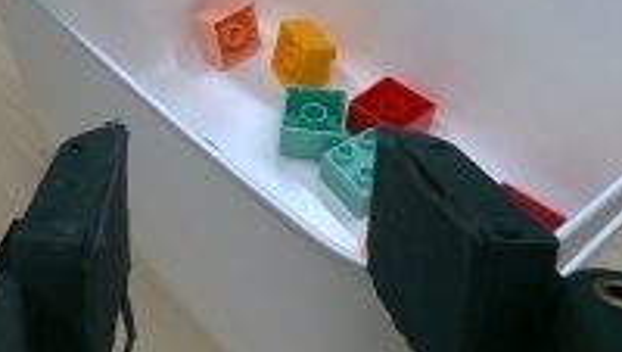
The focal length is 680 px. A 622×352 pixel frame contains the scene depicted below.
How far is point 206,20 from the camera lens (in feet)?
1.222

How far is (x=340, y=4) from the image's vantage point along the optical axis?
366 millimetres

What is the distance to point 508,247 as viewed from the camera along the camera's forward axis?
0.244 feet

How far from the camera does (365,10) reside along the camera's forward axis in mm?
358

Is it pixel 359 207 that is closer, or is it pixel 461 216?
pixel 461 216

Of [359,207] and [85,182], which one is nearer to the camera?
[85,182]

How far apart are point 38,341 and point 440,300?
0.046m

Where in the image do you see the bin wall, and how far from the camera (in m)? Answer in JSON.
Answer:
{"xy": [234, 228], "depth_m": 0.197}

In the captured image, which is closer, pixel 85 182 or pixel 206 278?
pixel 85 182

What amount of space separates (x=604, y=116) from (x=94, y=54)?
20.5cm

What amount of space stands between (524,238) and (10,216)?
30.3 centimetres

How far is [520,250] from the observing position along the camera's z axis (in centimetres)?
7.5

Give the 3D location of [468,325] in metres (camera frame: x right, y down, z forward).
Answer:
(0.016, 0.016, 0.078)

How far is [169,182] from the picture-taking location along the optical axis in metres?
0.216

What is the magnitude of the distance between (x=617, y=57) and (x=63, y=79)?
0.697 ft

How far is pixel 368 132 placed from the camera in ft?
1.124

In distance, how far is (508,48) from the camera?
1.031 ft

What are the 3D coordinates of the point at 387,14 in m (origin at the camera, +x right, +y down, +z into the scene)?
(0.037, -0.082, 0.350)
